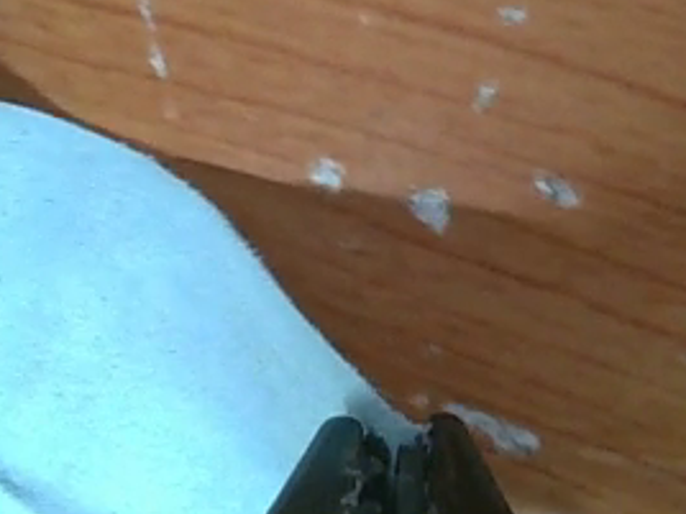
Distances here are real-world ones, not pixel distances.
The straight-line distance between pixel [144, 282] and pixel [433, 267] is 35 mm.
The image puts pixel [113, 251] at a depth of 122 mm.
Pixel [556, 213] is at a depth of 103 mm.
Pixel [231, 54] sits 112 mm from the camera.
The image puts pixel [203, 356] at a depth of 121 mm.
